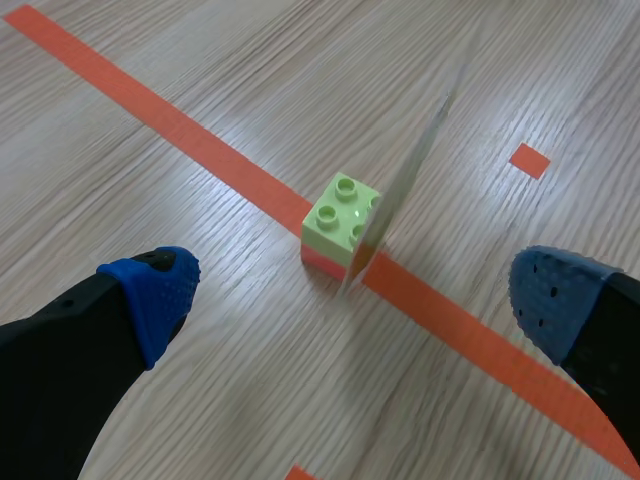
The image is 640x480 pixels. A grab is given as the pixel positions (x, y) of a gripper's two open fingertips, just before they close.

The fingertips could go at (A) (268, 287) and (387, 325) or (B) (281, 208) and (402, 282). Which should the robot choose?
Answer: B

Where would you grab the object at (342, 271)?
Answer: [[284, 225], [398, 248]]

